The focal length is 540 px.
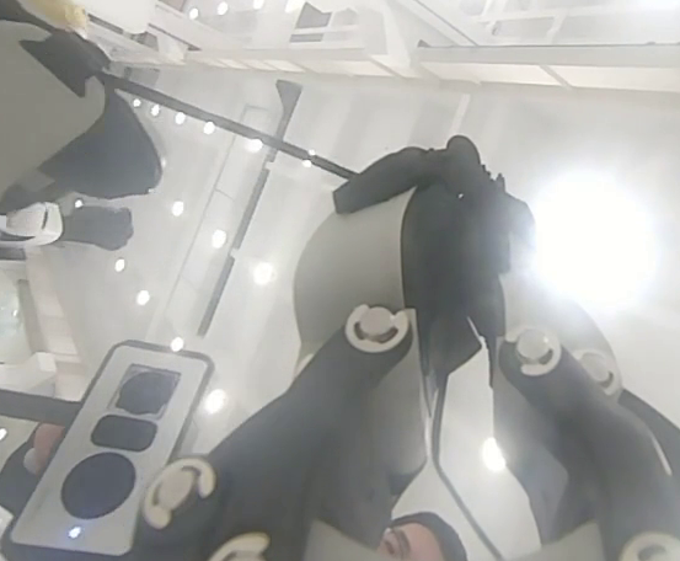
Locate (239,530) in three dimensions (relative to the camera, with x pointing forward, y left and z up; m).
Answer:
(0.076, 0.010, -0.029)

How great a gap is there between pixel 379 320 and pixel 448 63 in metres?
5.828

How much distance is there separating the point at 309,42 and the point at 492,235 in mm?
6823

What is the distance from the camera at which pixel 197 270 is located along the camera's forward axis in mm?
7014

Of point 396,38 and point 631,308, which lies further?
point 396,38

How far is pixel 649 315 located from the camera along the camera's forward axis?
3.598 m

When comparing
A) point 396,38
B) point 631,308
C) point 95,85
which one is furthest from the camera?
point 396,38

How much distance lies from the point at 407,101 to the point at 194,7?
2.815 metres

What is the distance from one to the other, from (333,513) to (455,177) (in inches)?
2.79

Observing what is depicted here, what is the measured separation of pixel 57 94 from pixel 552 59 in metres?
4.812

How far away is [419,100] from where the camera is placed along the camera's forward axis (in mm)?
5945

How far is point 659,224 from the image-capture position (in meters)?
3.601

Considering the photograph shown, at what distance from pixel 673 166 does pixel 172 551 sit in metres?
4.373

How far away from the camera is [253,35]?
675.9 cm

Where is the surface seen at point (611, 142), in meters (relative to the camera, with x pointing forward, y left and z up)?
(4.048, -2.262, 1.151)

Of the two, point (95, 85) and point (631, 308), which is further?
point (631, 308)

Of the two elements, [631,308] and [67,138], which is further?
[631,308]

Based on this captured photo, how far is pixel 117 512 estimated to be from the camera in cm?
19.4

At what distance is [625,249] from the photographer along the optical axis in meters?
3.821

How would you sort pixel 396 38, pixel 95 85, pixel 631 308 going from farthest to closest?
pixel 396 38
pixel 631 308
pixel 95 85

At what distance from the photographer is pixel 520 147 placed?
16.059ft

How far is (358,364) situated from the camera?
93 millimetres

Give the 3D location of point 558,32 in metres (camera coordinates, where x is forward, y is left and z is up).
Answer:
(4.262, -1.919, 2.187)
